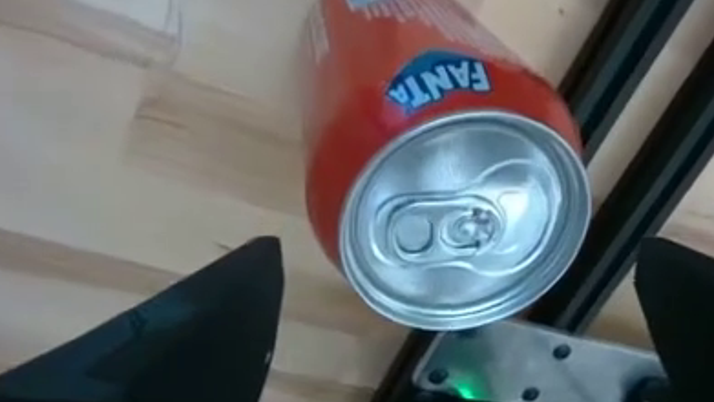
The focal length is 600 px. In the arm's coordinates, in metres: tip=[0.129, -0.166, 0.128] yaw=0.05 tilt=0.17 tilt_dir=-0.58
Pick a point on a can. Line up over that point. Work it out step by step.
Can: at (448, 178)
Where the gripper would land: (454, 209)
Error right in the picture: about -0.002 m
Error up in the picture: about 0.007 m
Picture right, in the arm's axes = (cos(yaw), sin(yaw)) = (cos(0.05), sin(0.05)) = (0.999, 0.050)
Picture up, in the arm's axes = (-sin(yaw), cos(yaw)) = (-0.050, 0.999)
Move = error right * picture right + error up * picture up = -0.002 * (0.999, 0.050) + 0.007 * (-0.050, 0.999) = (-0.002, 0.007) m
Goal = tip + move = (0.129, -0.166) + (-0.002, 0.007) = (0.127, -0.159) m
Distance to move = sqrt((-0.002)^2 + 0.007^2) = 0.007 m
Lined up before the move (within 0.02 m)? 0.007 < 0.02, so yes
